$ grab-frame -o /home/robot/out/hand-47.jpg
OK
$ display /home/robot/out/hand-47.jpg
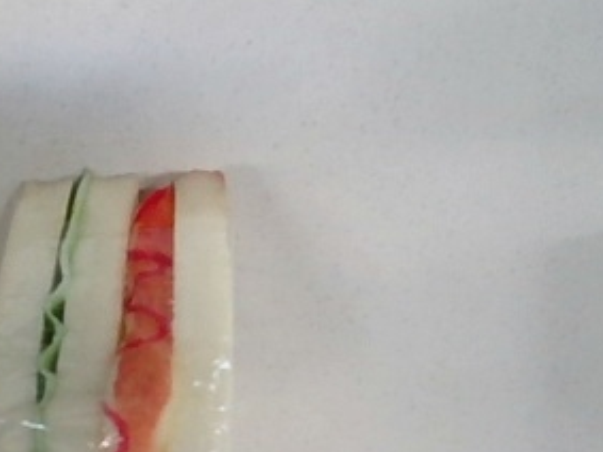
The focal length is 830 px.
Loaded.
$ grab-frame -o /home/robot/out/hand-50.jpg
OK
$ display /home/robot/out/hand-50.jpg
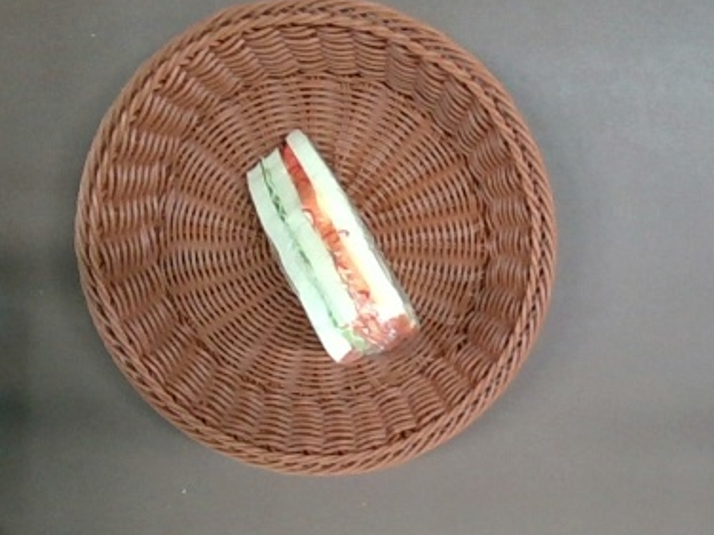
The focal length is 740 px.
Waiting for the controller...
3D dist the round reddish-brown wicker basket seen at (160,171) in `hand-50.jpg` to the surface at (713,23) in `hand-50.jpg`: 14.7 inches.
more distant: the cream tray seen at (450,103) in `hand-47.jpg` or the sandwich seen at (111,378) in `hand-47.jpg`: The cream tray.
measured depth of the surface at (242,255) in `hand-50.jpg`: 19.6 inches.
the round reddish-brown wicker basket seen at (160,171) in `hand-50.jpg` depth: 19.4 inches.
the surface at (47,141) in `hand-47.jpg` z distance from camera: 7.3 inches.
